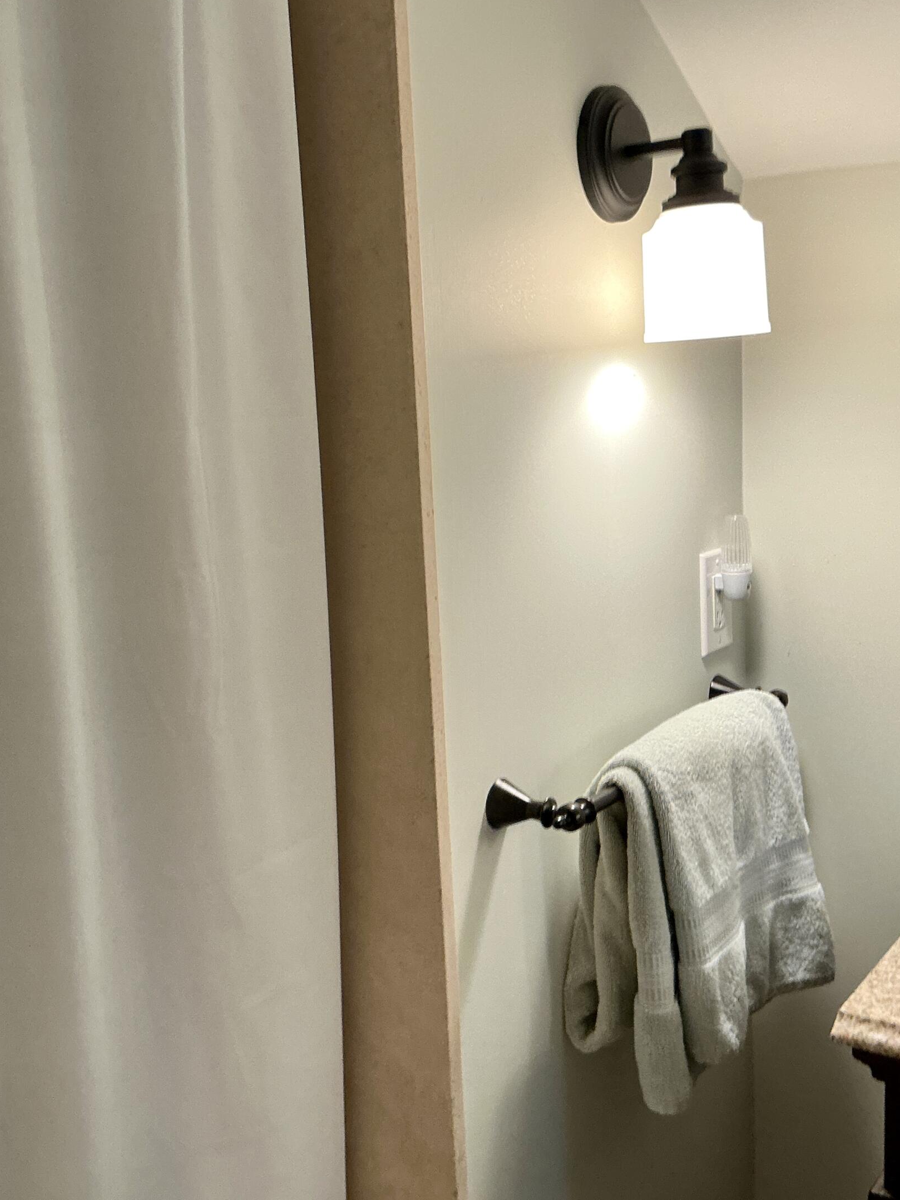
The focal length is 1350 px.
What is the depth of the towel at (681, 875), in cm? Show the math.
Opposite edges: (683, 710), (681, 1110)
Actual size ≈ 40.7 cm
Size in the image = √((683 − 681)² + (1110 − 710)²) = 400 px
Depth = focal length × actual size ÷ size in the image = 1350 × 40.7 ÷ 400 = 137.4 cm
